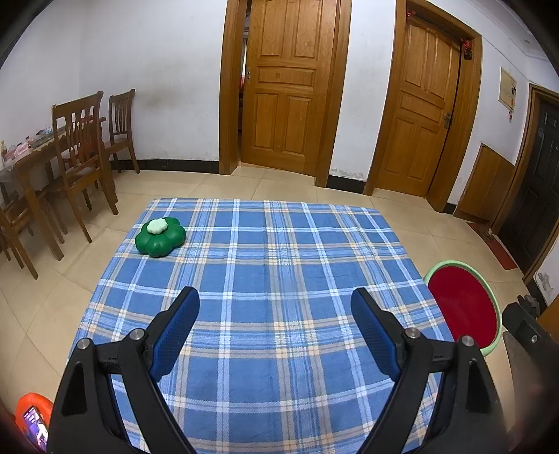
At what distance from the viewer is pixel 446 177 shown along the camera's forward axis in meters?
1.646

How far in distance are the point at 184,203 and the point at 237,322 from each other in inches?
12.57

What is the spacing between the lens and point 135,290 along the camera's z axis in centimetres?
26.3

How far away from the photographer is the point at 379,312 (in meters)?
0.084

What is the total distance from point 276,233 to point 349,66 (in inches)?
62.54

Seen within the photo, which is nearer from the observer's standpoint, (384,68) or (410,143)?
(384,68)

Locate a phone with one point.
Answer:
[31,419]

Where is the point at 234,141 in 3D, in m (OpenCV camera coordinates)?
(-0.397, -0.843, 1.863)

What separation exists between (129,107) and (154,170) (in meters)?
0.764

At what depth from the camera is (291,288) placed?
301mm

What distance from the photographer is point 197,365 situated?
19.8cm

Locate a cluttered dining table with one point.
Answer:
[31, 154]

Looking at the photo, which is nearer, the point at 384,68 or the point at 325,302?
the point at 325,302

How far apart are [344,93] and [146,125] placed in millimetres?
1851

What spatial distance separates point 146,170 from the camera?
6.497ft

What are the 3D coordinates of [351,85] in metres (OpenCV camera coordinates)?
(0.573, -1.122, 1.298)

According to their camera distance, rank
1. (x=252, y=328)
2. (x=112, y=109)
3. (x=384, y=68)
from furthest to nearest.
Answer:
(x=112, y=109), (x=384, y=68), (x=252, y=328)

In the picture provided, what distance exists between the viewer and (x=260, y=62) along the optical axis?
4.973ft

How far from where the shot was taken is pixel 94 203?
1.436 m

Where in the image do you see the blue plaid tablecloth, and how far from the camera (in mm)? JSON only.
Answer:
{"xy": [273, 265], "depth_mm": 334}
